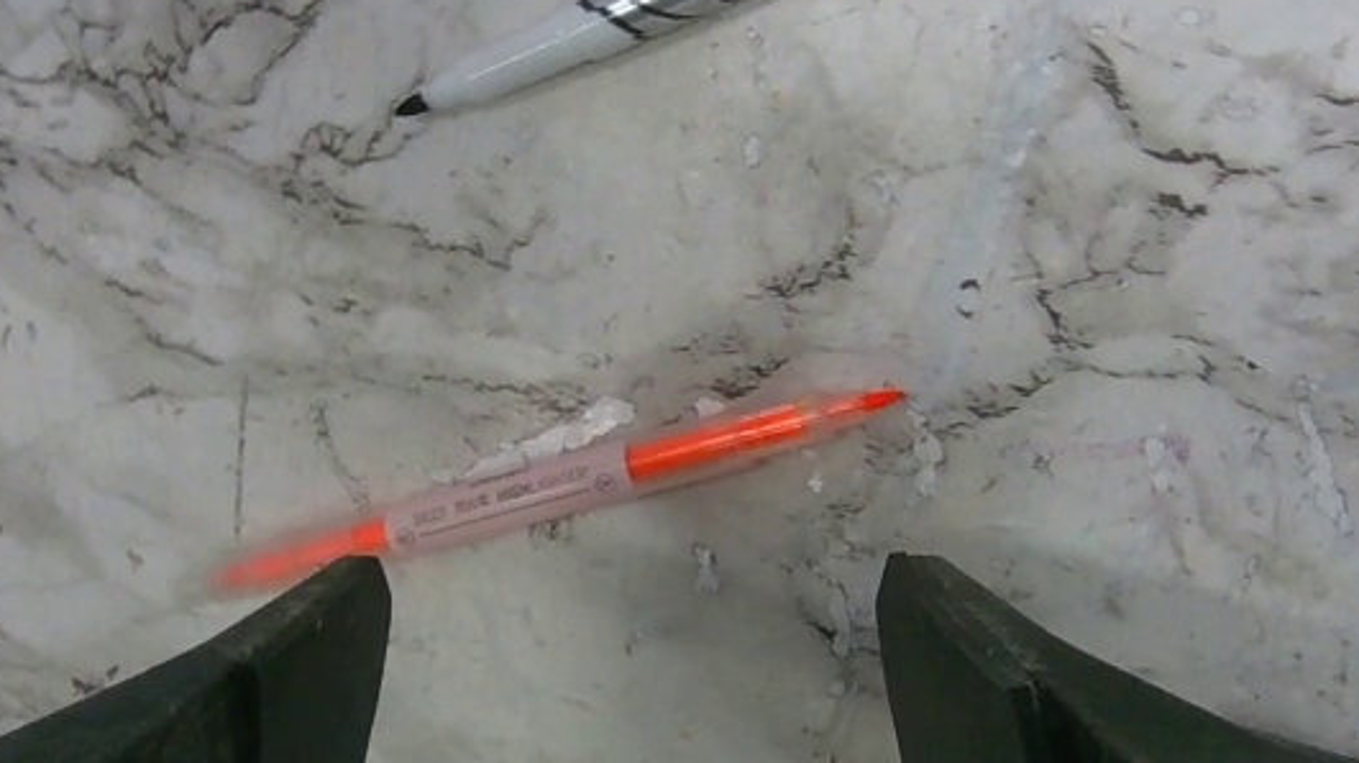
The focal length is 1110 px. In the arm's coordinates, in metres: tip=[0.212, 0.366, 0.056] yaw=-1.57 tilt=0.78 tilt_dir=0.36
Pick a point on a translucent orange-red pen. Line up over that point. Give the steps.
Translucent orange-red pen: pixel (564, 474)
Where the gripper would land: (722, 516)
Offset right in the image ≈ -0.028 m
Offset up in the image ≈ 0.006 m
Image right, in the arm's axes = (cos(yaw), sin(yaw)) = (cos(-1.57), sin(-1.57)) = (0.001, -1.000)
Image up, in the arm's axes = (-sin(yaw), cos(yaw)) = (1.000, 0.001)
Move = offset right * image right + offset up * image up = -0.028 * (0.001, -1.000) + 0.006 * (1.000, 0.001) = (0.006, 0.028) m
New position = tip + move = (0.212, 0.366) + (0.006, 0.028) = (0.218, 0.394) m
Distance to move = sqrt(0.006^2 + 0.028^2) = 0.029 m
Lined up to begin with (within 0.02 m)? 0.029 >= 0.02, so no
